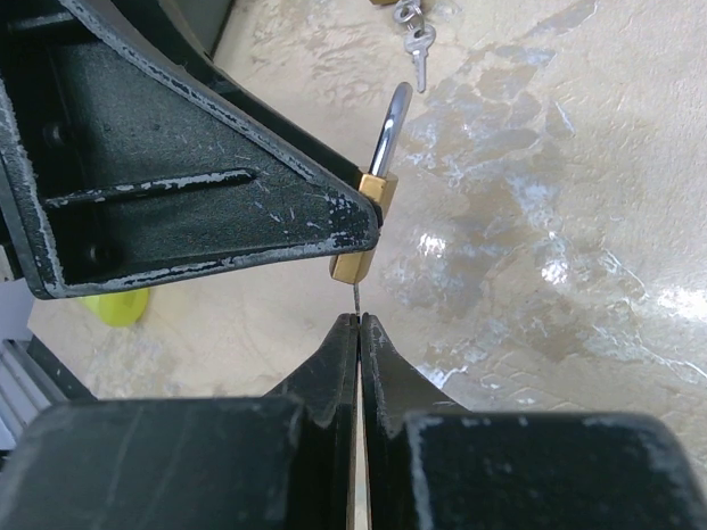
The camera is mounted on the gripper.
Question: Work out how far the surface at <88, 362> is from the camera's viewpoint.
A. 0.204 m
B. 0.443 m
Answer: B.

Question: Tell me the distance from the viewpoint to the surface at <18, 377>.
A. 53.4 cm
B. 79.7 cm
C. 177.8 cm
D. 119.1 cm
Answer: A.

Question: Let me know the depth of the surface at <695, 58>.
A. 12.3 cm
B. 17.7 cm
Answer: B.

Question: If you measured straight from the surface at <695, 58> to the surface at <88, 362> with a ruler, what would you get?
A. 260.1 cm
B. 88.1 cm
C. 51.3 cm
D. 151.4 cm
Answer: C.

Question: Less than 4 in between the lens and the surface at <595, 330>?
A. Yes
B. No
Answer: B.

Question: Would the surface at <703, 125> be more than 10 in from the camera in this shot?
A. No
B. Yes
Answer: A.

